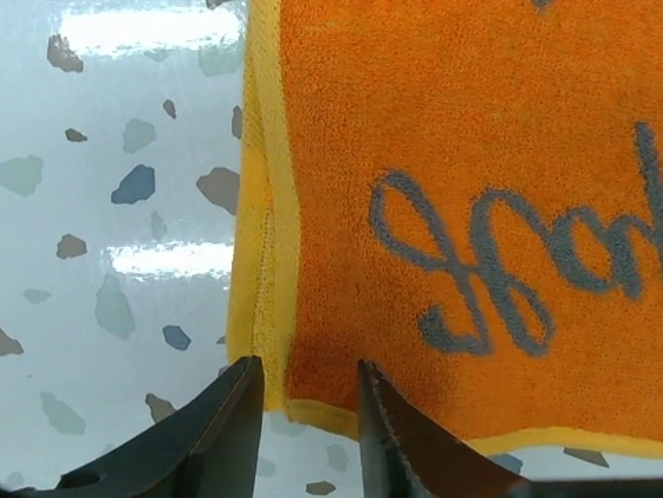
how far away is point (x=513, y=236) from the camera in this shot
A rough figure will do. About 16 cm from the camera.
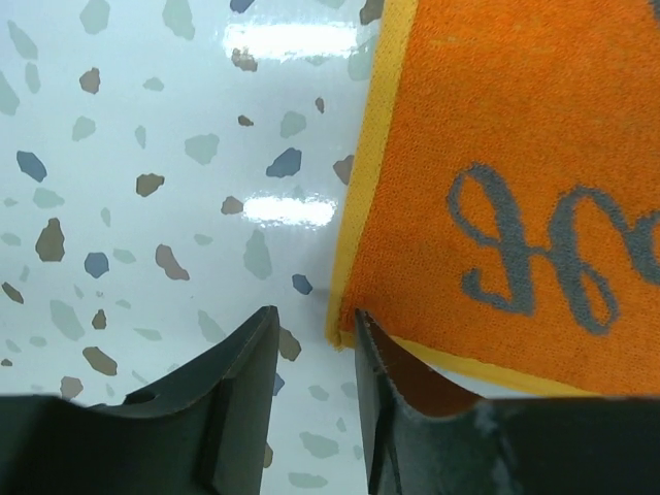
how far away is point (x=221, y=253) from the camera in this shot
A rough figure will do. About 17 cm from the camera.
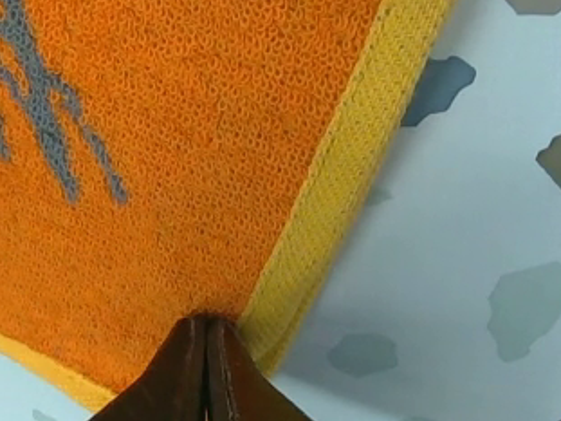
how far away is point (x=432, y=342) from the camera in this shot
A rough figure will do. About 14 cm from the camera.
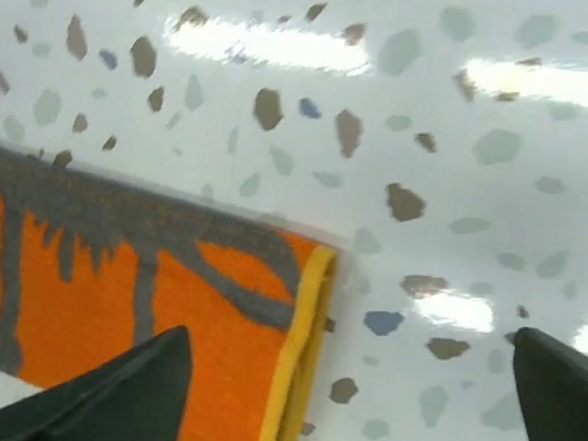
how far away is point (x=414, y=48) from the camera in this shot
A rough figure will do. About 25 cm from the camera.
